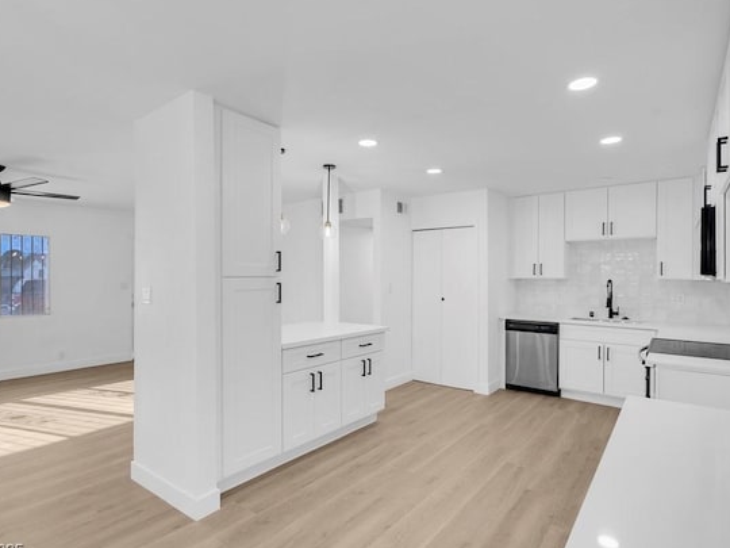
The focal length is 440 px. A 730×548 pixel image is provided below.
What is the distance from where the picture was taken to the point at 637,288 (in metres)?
4.94

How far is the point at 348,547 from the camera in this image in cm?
225

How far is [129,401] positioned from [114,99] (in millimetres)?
3692

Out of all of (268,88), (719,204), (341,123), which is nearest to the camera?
(719,204)

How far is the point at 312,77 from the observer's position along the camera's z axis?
7.67ft

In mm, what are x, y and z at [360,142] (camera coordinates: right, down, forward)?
(-32, -1025, 3423)

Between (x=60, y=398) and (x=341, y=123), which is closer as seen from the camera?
(x=341, y=123)

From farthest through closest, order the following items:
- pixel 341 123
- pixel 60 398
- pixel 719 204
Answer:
pixel 60 398 → pixel 341 123 → pixel 719 204

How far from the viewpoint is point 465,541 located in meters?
2.29

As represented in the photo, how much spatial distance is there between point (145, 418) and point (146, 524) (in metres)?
0.64

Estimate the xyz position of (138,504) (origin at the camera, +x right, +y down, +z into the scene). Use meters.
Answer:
(-1.39, 1.42, 2.72)

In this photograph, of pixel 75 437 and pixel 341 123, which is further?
pixel 75 437

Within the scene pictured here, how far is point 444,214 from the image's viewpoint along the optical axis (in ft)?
17.8

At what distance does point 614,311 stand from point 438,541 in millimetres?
3865

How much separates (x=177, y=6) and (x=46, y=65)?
985 millimetres

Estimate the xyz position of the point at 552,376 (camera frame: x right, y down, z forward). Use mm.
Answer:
(2172, 1189, 4956)

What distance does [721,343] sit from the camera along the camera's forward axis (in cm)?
313

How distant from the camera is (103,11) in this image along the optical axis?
1773mm

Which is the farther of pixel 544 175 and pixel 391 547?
pixel 544 175

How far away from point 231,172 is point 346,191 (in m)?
2.62

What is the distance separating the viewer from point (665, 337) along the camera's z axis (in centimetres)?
357

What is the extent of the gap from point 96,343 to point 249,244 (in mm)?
5591

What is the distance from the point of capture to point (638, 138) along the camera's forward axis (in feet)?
10.5
